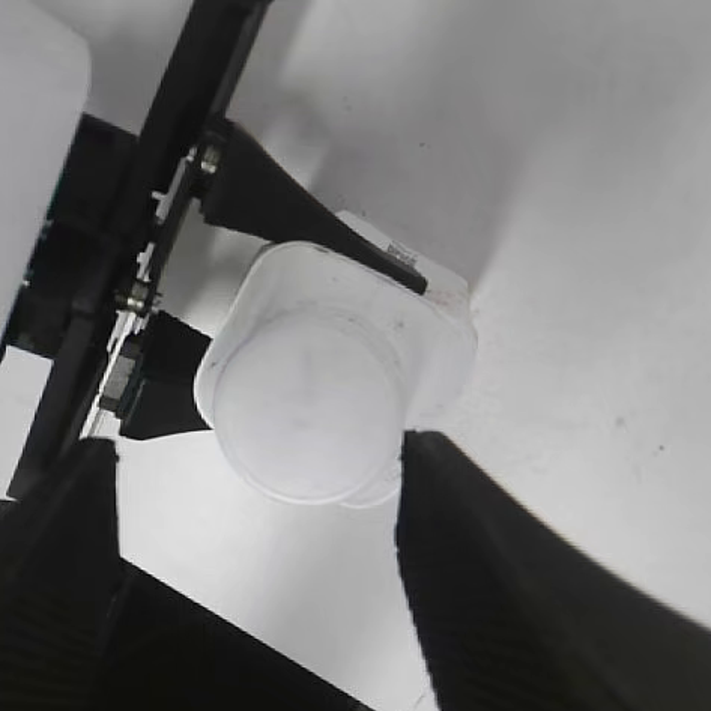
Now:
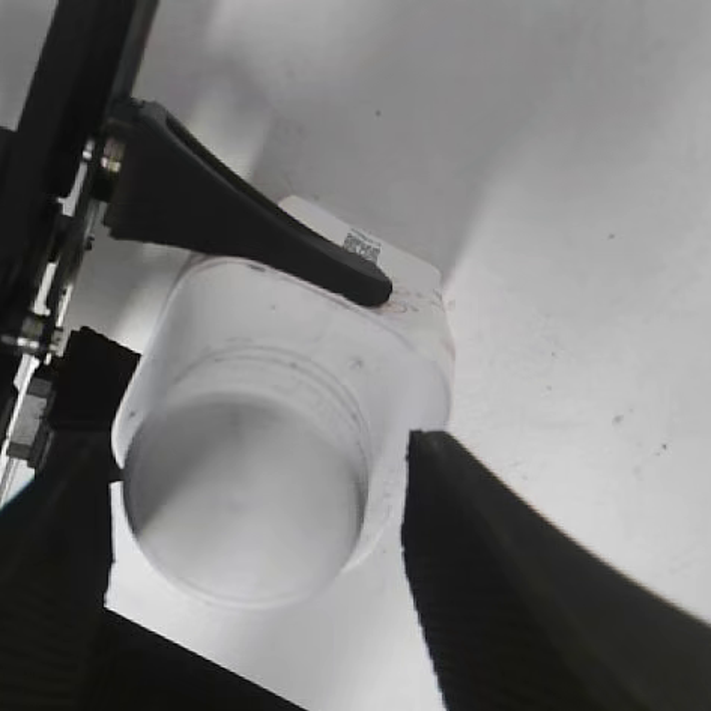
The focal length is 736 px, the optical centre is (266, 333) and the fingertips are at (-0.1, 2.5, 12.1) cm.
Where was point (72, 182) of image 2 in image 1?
[170, 183]
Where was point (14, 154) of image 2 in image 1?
[138, 152]
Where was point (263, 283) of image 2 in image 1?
[326, 261]
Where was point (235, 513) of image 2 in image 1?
[302, 423]
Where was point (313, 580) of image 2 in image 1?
[361, 477]
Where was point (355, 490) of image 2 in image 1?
[400, 407]
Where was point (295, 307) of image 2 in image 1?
[351, 280]
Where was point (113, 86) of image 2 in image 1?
[211, 106]
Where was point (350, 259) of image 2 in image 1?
[393, 259]
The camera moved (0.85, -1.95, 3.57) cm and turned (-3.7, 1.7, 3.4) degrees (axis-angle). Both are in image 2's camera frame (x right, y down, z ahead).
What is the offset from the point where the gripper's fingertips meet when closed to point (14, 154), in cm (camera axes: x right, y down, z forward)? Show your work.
Match in image 1: (138, 152)
Lens distortion: small
Without the rotation = (138, 152) rotated by (3.7, -1.7, -3.4) degrees = (101, 108)
Parallax in x = 101 - 14 = 87 px
Pixels from centre = 101 - 266 = -165 px
Depth = (focal length · move right - pixels from centre · move ahead) / parallax = (736 · 0.85 - (-165) · 3.57) / 87 = (625.6 - (-589.05)) / 87 = 1214.65 / 87 = 14.0 cm
Right of the camera = (x - centre x) · depth / focal length = (14 - 266) · 14.0 / 736 = -4.8 cm
Down from the camera = (y - centre y) · depth / focal length = (154 - 333) · 14.0 / 736 = -3.4 cm
Offset = (right, down, depth) - fingertips = (-4.8, -3.4, 14.0) - (-0.1, 2.5, 12.1) = (-4.7, -5.9, 1.9) cm
Would the fingertips close on that exact spot? no
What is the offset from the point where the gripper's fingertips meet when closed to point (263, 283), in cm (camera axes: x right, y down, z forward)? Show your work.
Match in image 1: (326, 261)
Lens distortion: small
Without the rotation = (326, 261) rotated by (3.7, -1.7, -3.4) degrees = (299, 210)
Parallax in y = 210 - 283 = -73 px
Pixels from centre = 210 - 333 = -123 px
Depth = (focal length · move down - pixels from centre · move ahead) / parallax = (736 · (-1.95) - (-123) · 3.57) / (-73) = (-1435.2 - (-439.11)) / (-73) = -996.09 / (-73) = 13.6 cm
Right of the camera = (x - centre x) · depth / focal length = (263 - 266) · 13.6 / 736 = -0.1 cm
Down from the camera = (y - centre y) · depth / focal length = (283 - 333) · 13.6 / 736 = -0.9 cm
Offset = (right, down, depth) - fingertips = (-0.1, -0.9, 13.6) - (-0.1, 2.5, 12.1) = (0.0, -3.4, 1.5) cm
Would the fingertips close on that exact spot? no
